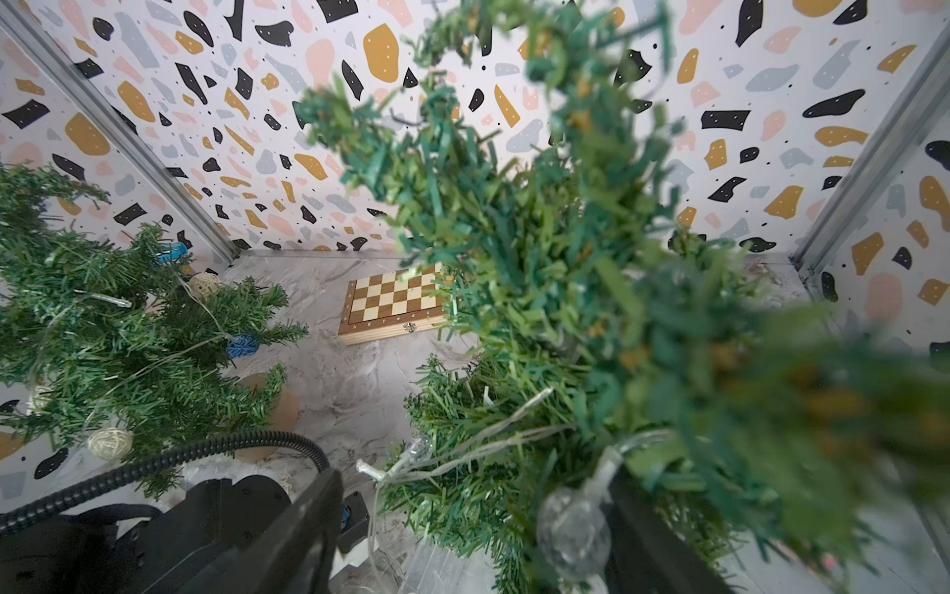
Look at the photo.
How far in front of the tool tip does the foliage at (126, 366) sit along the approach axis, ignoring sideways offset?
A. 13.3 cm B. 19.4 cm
B. 19.4 cm

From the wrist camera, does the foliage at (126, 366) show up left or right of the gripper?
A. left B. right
A. left

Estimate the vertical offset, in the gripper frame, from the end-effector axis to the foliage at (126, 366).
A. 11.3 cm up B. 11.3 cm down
B. 11.3 cm down

